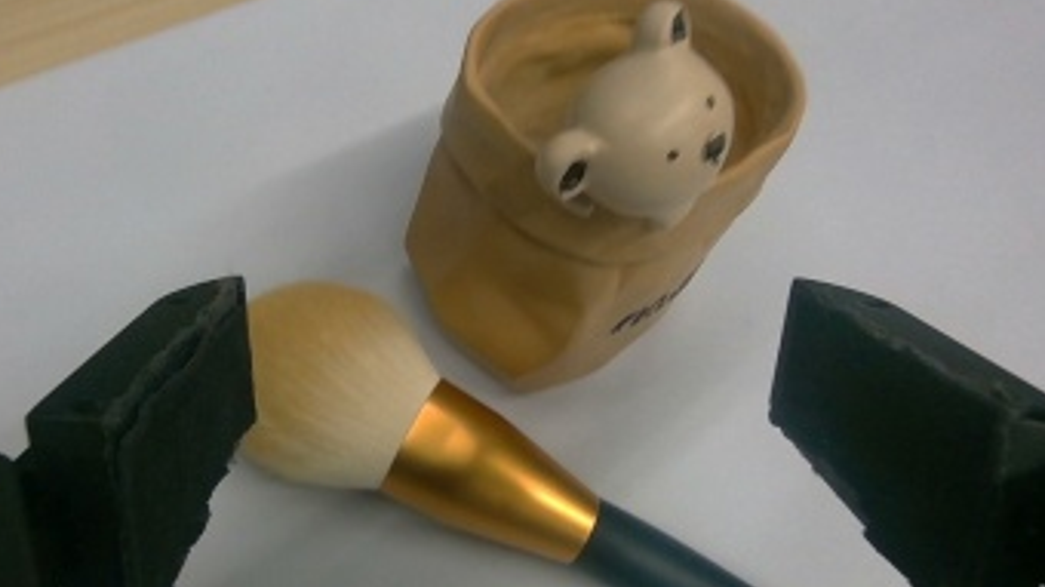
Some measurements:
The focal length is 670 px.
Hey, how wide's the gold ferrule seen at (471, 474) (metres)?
0.024 metres
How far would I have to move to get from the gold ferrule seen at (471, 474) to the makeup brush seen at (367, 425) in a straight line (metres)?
0.026 metres
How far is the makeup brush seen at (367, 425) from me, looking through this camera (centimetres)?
14.8 centimetres
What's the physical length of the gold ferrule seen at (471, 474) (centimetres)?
4.7 centimetres
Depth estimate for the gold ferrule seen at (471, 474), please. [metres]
0.150 metres
